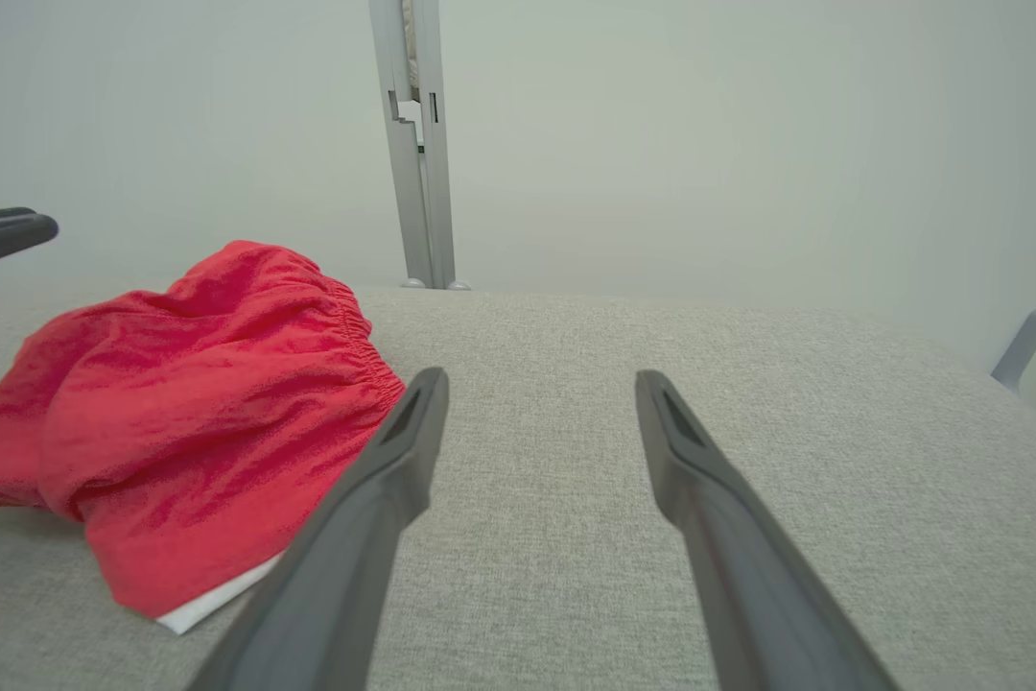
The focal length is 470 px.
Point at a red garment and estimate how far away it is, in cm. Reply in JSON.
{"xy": [185, 409], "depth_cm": 18.6}
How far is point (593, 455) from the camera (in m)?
0.25
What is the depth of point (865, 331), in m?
0.38
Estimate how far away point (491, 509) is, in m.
0.22
